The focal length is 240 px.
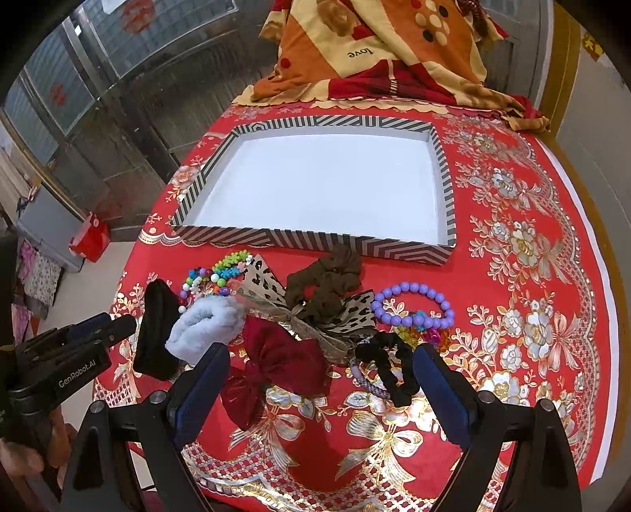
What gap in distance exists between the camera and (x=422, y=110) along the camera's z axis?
35.7 cm

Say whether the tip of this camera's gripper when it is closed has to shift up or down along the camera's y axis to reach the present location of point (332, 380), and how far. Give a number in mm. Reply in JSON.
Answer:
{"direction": "down", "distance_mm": 51}

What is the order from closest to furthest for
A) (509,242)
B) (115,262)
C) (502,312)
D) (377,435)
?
1. (377,435)
2. (502,312)
3. (509,242)
4. (115,262)

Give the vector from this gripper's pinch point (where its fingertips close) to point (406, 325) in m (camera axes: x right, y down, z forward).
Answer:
(0.071, 0.001, 0.057)

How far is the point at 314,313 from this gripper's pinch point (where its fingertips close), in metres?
0.07

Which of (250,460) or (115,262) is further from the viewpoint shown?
(115,262)

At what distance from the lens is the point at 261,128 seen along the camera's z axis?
351 millimetres

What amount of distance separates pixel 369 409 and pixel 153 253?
0.35m

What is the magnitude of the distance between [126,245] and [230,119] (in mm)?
1840

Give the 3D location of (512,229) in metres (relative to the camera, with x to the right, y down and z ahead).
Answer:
(0.243, -0.062, 0.227)

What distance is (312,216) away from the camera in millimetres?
273

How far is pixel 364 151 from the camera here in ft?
1.02

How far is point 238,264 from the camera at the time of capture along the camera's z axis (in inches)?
9.89

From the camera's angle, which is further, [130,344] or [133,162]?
[133,162]

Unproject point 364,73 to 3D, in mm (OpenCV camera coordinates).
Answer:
(105, -467, 395)

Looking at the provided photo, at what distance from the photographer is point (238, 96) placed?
48.3cm

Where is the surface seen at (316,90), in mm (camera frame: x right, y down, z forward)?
(-3, -402, 403)

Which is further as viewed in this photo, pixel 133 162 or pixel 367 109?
pixel 133 162

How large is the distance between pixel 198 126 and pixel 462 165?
1.03 m

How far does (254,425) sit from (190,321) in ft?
0.37

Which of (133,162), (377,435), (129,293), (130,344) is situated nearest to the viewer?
(377,435)

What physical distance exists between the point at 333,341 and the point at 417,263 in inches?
4.70

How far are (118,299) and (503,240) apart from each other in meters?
0.52

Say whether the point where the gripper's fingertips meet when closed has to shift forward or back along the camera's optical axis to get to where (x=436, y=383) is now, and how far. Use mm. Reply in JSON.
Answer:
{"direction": "back", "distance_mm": 45}

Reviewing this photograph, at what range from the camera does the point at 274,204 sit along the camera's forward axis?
29.3cm

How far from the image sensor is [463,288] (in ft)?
0.70

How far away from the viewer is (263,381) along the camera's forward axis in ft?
0.63
